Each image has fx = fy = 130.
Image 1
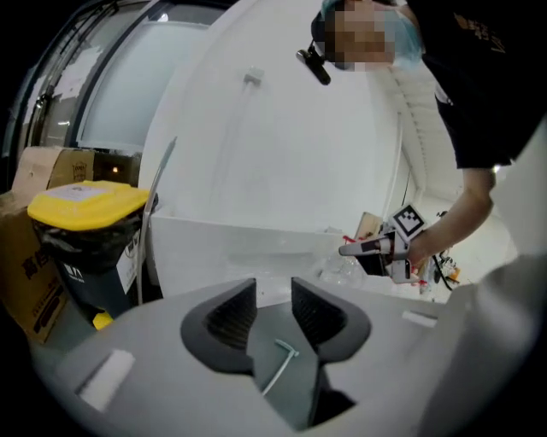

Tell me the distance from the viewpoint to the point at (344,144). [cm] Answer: The point at (344,144) has a depth from the camera of 81.2 centimetres.
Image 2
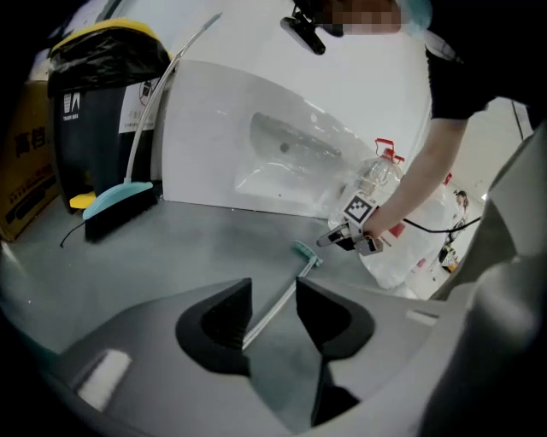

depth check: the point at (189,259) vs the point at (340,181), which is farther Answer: Of the point at (189,259) and the point at (340,181), the one farther from the camera is the point at (340,181).
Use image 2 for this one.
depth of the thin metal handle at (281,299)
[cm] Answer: Looking through the camera, the thin metal handle at (281,299) is about 27.1 centimetres away.
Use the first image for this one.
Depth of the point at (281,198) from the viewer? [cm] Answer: The scene depth at the point at (281,198) is 72.1 centimetres.
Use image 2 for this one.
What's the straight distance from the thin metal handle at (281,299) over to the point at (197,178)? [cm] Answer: The vector from the thin metal handle at (281,299) to the point at (197,178) has a length of 47.6 centimetres.
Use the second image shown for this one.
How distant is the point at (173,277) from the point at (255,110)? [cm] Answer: The real-world distance between the point at (255,110) and the point at (173,277) is approximately 51.8 centimetres.
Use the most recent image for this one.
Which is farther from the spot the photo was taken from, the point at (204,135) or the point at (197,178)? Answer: Of the two, the point at (204,135) and the point at (197,178), the farther is the point at (197,178).
